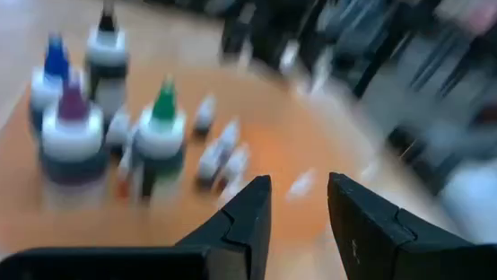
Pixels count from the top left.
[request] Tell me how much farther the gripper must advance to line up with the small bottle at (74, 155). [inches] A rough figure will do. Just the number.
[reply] 2
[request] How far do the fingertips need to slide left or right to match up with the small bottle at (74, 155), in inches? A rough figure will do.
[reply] 5 left
